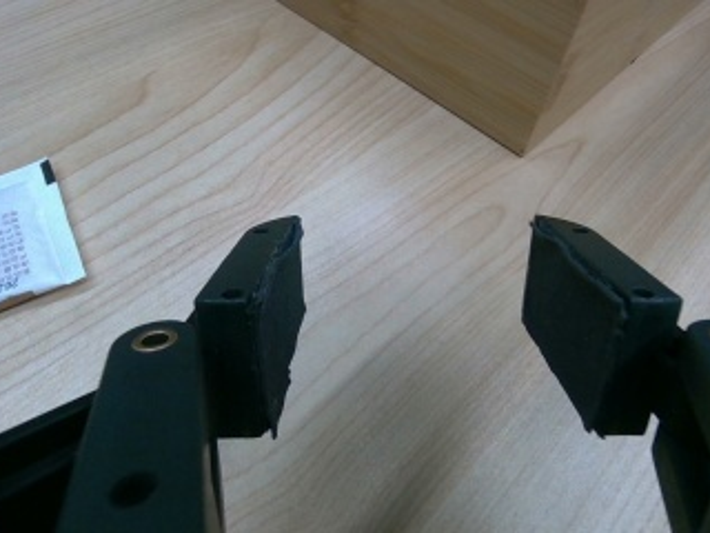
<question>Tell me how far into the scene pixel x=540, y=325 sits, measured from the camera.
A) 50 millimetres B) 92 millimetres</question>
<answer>B</answer>
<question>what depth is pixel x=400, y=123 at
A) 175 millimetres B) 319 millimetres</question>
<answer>A</answer>
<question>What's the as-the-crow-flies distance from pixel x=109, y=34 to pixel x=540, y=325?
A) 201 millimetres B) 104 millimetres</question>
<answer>A</answer>
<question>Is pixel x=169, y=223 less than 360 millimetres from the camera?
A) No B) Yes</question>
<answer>B</answer>
